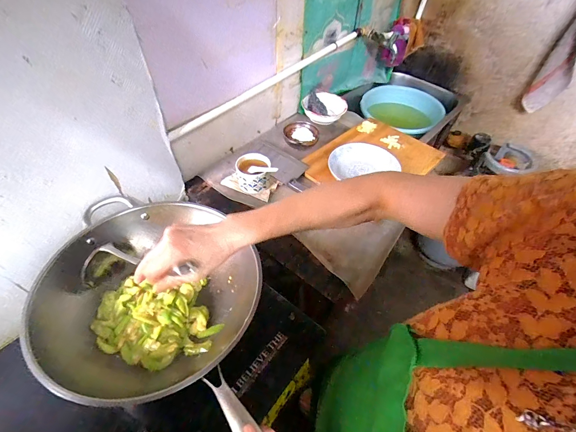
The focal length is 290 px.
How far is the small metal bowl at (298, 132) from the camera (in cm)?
90.9
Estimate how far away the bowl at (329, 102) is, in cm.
102.6
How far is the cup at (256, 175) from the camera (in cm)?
76.8
